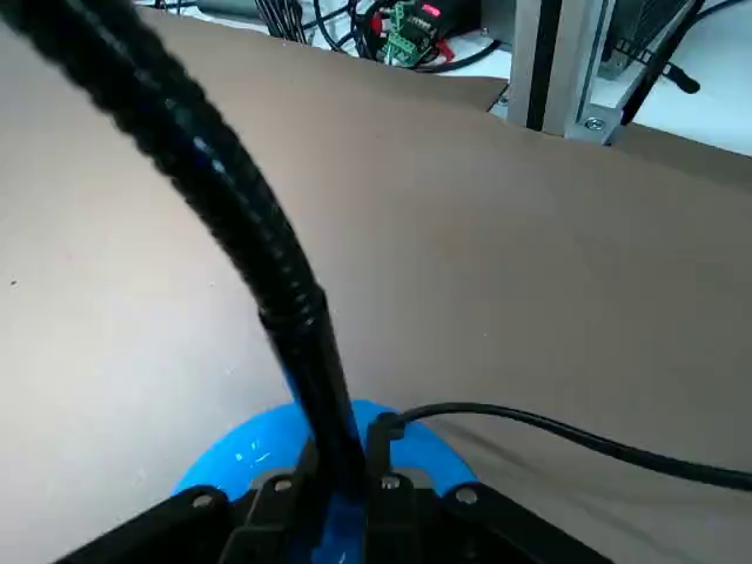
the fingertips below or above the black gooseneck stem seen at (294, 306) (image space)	Below.
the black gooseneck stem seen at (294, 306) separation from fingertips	97 millimeters.
